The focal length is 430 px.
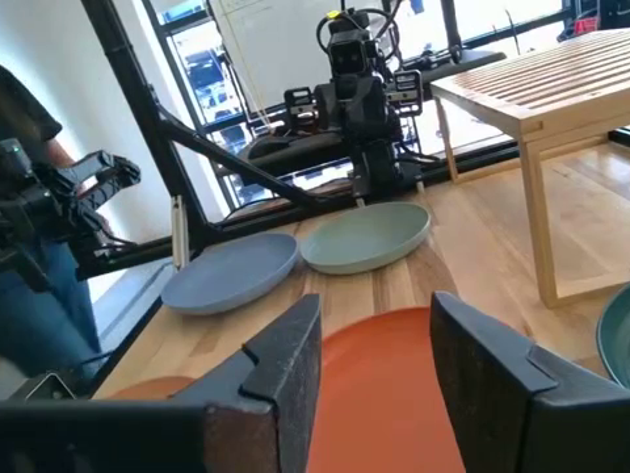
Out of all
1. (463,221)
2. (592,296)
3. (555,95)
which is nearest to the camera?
(555,95)

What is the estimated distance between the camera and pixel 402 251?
0.518 m

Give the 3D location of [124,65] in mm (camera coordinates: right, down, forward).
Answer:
(-301, -271, 686)

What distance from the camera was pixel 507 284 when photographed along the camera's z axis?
0.410 m

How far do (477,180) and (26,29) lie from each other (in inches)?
105.03

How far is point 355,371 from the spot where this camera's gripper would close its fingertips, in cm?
26.5

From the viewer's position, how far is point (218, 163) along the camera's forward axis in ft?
2.546

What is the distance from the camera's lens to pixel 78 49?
2585mm

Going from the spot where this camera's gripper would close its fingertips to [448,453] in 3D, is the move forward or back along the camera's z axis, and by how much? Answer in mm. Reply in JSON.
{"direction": "forward", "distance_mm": 153}

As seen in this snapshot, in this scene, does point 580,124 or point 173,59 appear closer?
point 580,124

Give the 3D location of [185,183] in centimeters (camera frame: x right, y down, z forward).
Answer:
(-23.0, -9.5, 77.6)

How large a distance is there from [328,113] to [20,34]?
2548 mm

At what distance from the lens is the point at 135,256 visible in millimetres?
856

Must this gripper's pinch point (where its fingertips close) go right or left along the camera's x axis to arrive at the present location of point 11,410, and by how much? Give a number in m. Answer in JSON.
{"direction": "left", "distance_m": 0.041}

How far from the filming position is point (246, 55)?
3066 mm

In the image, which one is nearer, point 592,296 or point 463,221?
point 592,296

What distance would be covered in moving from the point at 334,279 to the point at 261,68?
9.436 ft

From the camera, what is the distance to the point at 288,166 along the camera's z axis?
1164mm

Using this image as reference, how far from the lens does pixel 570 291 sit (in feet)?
1.176

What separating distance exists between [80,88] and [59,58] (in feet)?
0.599

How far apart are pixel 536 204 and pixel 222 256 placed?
0.501 metres

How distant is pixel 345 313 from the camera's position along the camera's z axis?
0.457m

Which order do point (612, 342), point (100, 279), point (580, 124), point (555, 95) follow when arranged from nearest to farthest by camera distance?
point (612, 342) → point (580, 124) → point (555, 95) → point (100, 279)

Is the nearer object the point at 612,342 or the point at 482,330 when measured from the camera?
the point at 482,330

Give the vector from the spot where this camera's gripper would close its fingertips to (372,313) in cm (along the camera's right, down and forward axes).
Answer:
(4.4, 6.1, 33.3)

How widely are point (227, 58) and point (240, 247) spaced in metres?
2.893

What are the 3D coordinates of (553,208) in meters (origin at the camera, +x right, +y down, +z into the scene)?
(0.302, -0.036, 0.521)
